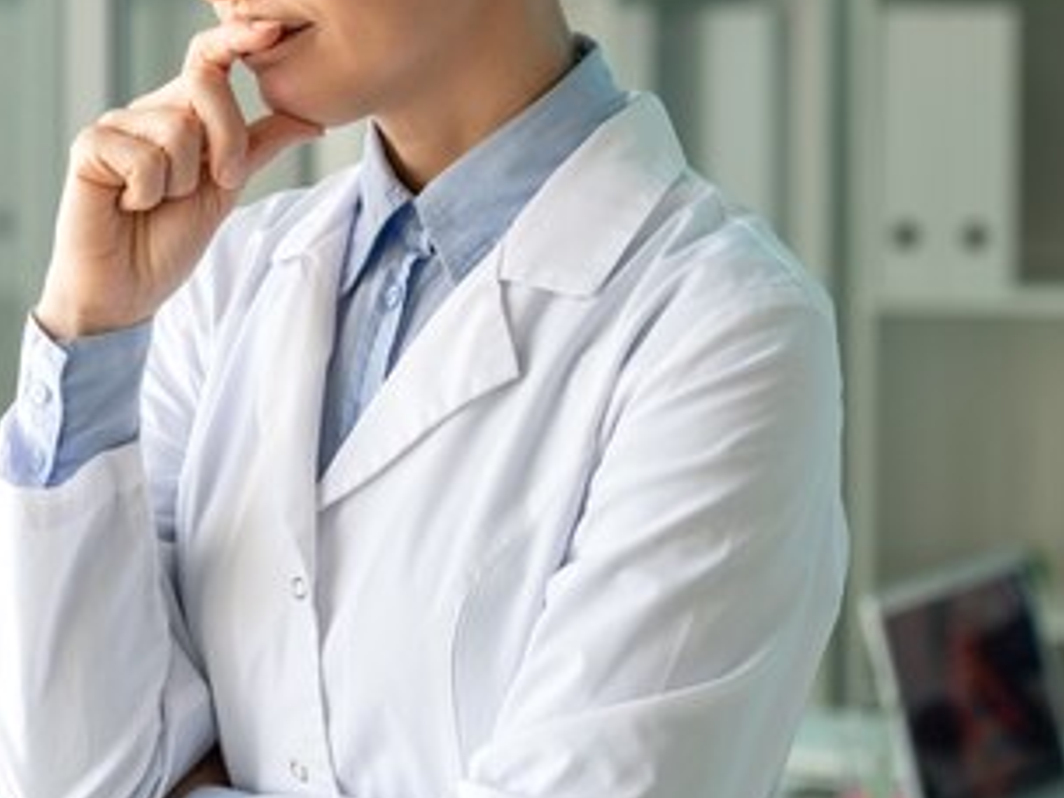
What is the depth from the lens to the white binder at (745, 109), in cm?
446.1
